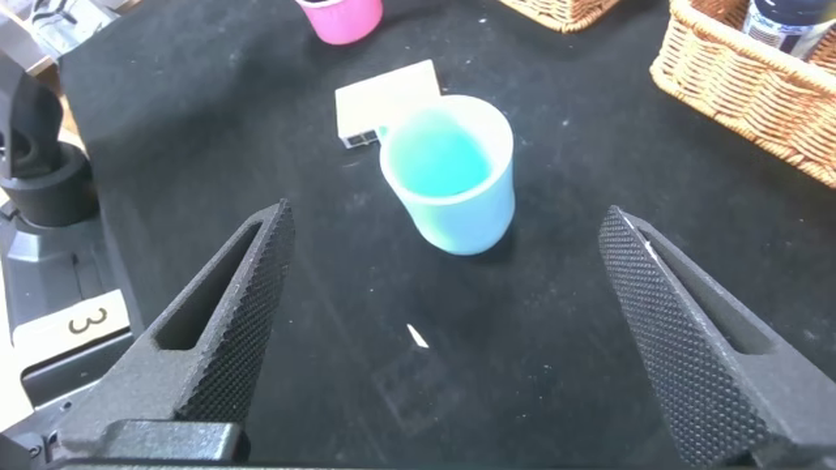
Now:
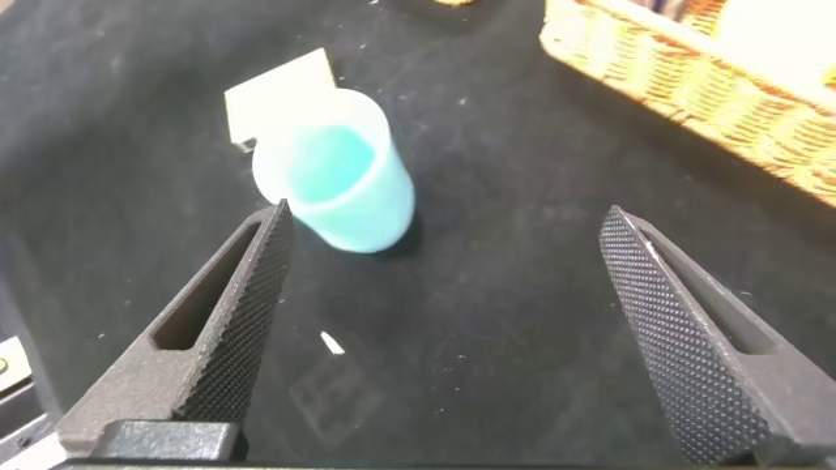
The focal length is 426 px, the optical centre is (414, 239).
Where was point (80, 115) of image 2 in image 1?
[196, 100]
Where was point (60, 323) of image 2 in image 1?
[161, 284]
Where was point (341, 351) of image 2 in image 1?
[425, 346]
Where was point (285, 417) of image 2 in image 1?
[366, 400]
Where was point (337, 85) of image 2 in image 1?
[442, 94]
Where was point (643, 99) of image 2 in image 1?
[756, 138]
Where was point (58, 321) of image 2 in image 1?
[159, 282]
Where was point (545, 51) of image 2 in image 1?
[654, 83]
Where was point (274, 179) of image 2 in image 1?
[396, 172]
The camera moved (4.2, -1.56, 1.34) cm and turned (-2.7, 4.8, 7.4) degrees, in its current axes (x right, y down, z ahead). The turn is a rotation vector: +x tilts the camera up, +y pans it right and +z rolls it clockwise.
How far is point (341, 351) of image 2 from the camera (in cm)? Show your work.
Match in image 1: (425, 346)
Lens distortion: small
Without the rotation = (425, 346) rotated by (2.7, -4.8, -7.4) degrees = (402, 325)
Shift in x = 402 - 341 = 61 px
Pixels from centre = 402 - 414 = -12 px
Depth = (focal length * move right - pixels from centre * move ahead) / shift = (426 * 4.2 - (-12) * 1.34) / 61 = (1789.2 - (-16.08)) / 61 = 1805.28 / 61 = 29.6 cm
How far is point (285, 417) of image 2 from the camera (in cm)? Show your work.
Match in image 1: (366, 400)
Lens distortion: small
Without the rotation = (366, 400) rotated by (2.7, -4.8, -7.4) degrees = (351, 386)
Shift in x = 351 - 285 = 66 px
Pixels from centre = 351 - 414 = -63 px
Depth = (focal length * move right - pixels from centre * move ahead) / shift = (426 * 4.2 - (-63) * 1.34) / 66 = (1789.2 - (-84.42)) / 66 = 1873.62 / 66 = 28.4 cm
